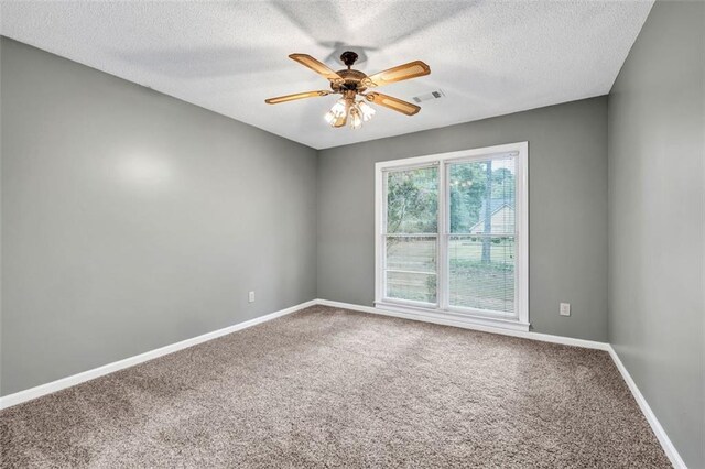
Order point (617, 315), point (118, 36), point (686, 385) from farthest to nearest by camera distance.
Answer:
point (617, 315) > point (118, 36) > point (686, 385)

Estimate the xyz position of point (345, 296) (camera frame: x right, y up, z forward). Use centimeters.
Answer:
(-11, -97, 493)

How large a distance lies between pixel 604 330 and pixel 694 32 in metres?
2.74

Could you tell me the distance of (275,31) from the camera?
2133 millimetres

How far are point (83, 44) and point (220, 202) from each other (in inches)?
69.2

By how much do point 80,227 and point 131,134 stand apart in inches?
36.3

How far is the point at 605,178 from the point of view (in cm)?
315

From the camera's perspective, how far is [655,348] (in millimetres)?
1883

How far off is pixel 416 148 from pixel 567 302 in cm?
254

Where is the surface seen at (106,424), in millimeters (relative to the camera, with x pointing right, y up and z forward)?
(-1538, -1187, 1983)

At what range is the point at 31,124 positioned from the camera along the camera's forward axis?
2.29 m

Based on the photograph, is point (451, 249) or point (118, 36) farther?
point (451, 249)

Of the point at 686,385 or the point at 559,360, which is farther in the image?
the point at 559,360

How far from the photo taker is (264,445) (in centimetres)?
179

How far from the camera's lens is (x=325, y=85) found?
115 inches

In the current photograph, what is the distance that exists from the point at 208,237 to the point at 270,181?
118cm

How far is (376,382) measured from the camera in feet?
8.35

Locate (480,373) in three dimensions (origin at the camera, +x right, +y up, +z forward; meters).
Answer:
(1.09, -1.18, 2.70)

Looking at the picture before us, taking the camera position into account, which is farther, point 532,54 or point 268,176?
point 268,176

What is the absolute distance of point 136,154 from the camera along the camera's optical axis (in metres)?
2.90

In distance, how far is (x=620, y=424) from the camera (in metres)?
1.96

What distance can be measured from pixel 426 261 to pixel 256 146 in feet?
8.95

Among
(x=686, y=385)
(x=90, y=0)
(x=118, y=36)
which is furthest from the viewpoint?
(x=118, y=36)
